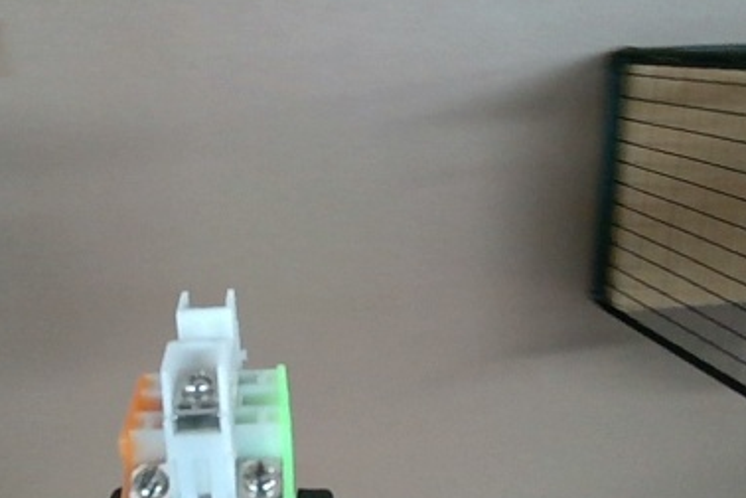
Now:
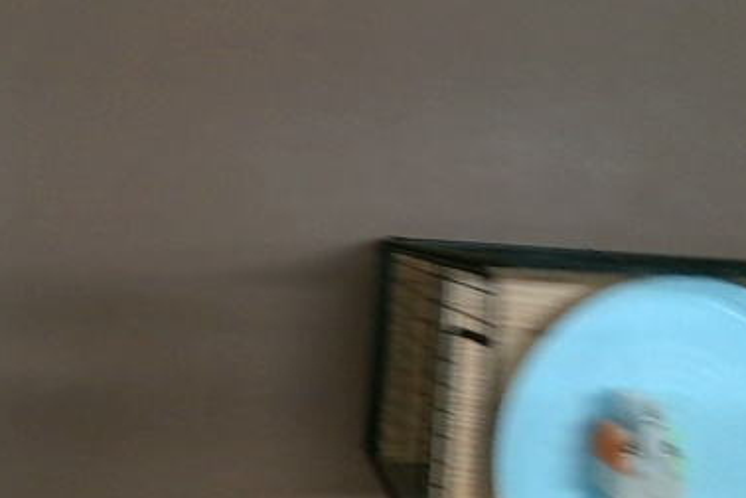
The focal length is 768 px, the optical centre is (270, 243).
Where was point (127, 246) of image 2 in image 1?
[306, 90]
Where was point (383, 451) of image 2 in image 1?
[619, 299]
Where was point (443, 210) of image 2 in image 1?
[681, 6]
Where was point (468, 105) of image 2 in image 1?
out of view
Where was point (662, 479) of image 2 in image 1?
out of view
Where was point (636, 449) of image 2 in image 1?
out of view
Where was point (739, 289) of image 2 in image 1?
out of view
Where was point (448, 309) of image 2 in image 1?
out of view
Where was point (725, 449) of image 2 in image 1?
out of view
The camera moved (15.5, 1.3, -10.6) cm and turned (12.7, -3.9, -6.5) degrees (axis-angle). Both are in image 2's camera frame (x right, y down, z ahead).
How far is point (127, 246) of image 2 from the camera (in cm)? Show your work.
Match in image 1: (306, 90)
Lens distortion: small
Corrected for the turn = (306, 90) rotated by (-12.7, 3.9, 6.5) degrees = (365, 269)
Disparity in x = 365 - 127 = 238 px
Pixels from centre = 365 - 270 = 95 px
Depth = (focal length * move right - pixels from centre * move ahead) / disparity = (768 * 15.5 - 95 * (-10.6)) / 238 = (11904 - (-1007)) / 238 = 12911 / 238 = 54.2 cm
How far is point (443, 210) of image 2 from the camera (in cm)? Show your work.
Match in image 1: (681, 6)
Lens distortion: small
Corrected for the turn = (681, 6) rotated by (-12.7, 3.9, 6.5) degrees = (749, 228)
Disparity in x = 749 - 443 = 306 px
Pixels from centre = 749 - 270 = 479 px
Depth = (focal length * move right - pixels from centre * move ahead) / disparity = (768 * 15.5 - 479 * (-10.6)) / 306 = (11904 - (-5077.4)) / 306 = 16981.4 / 306 = 55.5 cm
